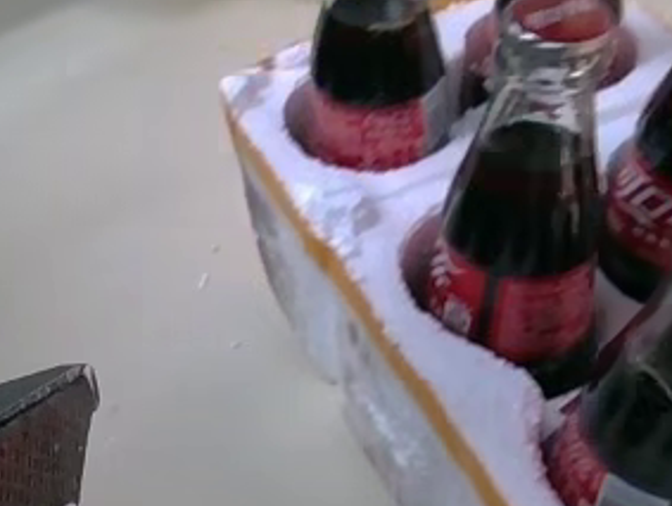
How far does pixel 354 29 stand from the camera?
1.029 ft

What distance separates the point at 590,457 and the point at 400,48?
15.0 centimetres

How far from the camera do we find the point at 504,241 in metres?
0.269

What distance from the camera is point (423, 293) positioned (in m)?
0.298

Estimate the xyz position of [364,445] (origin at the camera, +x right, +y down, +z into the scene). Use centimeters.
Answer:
(1.1, 7.2, 34.6)

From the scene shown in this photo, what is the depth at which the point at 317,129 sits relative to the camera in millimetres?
331

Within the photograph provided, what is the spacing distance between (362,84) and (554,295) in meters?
0.097

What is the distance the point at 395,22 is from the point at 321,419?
0.489 ft

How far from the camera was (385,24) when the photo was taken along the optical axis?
0.313 meters

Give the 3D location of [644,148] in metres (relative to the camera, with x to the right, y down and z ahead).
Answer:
(0.094, -0.031, 0.295)

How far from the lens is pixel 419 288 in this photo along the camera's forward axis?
29.9cm

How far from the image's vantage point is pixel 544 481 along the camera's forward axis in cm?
24.2

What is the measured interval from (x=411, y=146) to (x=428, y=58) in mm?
30

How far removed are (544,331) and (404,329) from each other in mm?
43

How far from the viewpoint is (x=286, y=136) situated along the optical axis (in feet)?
1.123

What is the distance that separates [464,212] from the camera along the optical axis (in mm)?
276

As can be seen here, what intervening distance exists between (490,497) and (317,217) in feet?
0.374

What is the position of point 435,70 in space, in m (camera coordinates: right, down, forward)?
(0.034, -0.062, 0.331)
